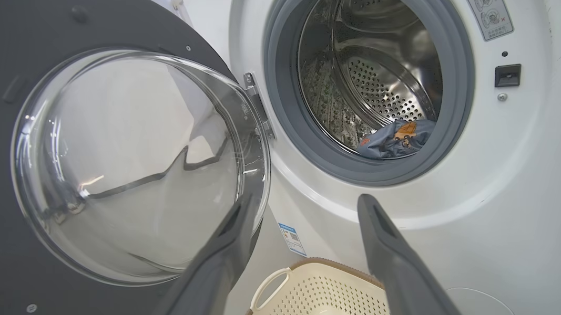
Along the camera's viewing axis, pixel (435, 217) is 14.0in out.
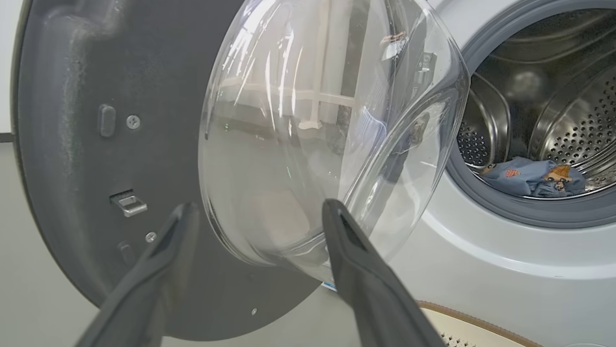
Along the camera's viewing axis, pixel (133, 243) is 6.3in out.
